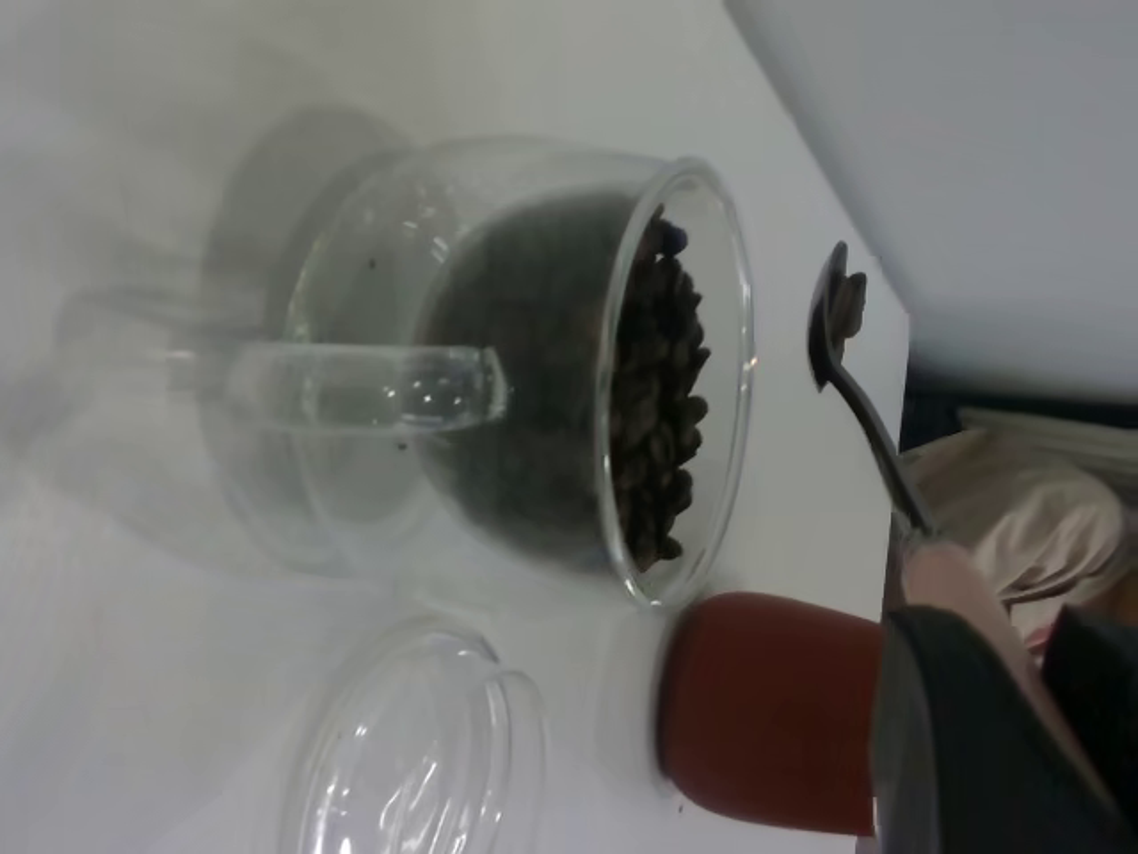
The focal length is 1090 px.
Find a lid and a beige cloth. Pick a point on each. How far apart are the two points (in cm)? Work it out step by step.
Lid: pixel (424, 755), depth ≈ 29.0 cm
Beige cloth: pixel (1041, 525), depth ≈ 125.2 cm
Gap across the image ≈ 56.6 cm
Depth gap = 125.2 − 29.0 = 96.2 cm
Straight-line distance = √(gap across the image² + depth gap²) = √(56.6² + 96.2²) = 111.6 cm
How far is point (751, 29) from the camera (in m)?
0.490
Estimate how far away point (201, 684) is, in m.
0.217
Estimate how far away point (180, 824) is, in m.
0.214
